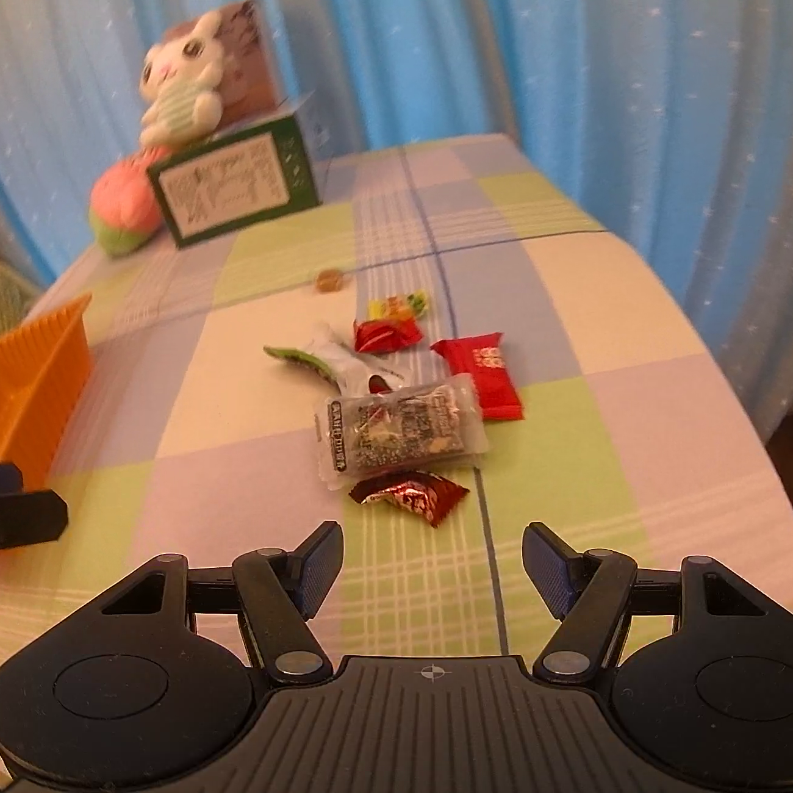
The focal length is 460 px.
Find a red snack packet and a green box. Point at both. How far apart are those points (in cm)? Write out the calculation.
Red snack packet: pixel (475, 354), depth ≈ 26.7 cm
Green box: pixel (265, 169), depth ≈ 45.9 cm
Offset across the image ≈ 34.4 cm
Depth offset = 45.9 - 26.7 = 19.2 cm
Total distance = sqrt(offset across the image^2 + depth offset^2) = sqrt(34.4^2 + 19.2^2) = 39.4 cm
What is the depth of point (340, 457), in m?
0.23
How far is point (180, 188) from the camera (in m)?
0.45
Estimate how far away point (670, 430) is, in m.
0.24
